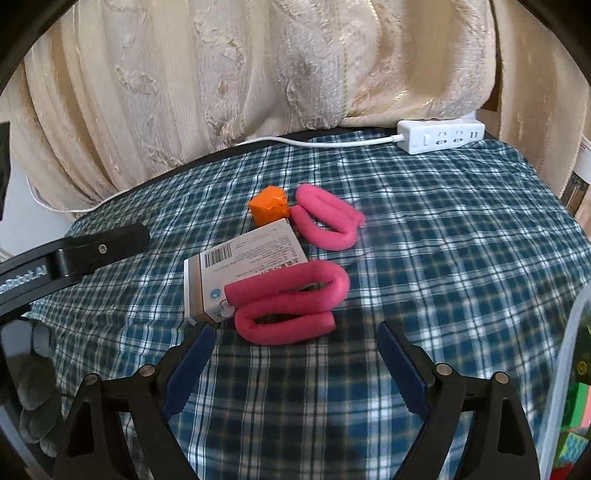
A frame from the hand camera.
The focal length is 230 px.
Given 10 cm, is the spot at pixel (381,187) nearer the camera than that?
no
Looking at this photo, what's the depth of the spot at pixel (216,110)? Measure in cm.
31.8 cm from the camera.
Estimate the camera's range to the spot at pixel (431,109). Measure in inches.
Roughly 8.5 in.
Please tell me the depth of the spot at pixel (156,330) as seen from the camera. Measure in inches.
I'd say 6.7 in.
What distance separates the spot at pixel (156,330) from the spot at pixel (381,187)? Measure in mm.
Roughly 268 mm in a straight line.
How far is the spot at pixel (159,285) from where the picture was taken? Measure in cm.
20.4 cm, roughly.
